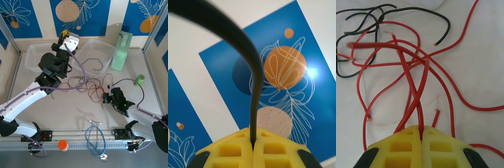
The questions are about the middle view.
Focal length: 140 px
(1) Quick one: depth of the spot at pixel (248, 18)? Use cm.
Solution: 52cm
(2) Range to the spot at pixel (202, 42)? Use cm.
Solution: 53cm
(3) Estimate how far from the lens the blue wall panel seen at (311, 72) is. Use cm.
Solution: 53cm
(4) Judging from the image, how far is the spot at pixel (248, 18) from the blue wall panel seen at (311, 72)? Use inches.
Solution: 12in
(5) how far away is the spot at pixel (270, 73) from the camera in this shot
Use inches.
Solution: 21in
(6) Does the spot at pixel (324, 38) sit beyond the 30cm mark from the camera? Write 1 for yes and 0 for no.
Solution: 1
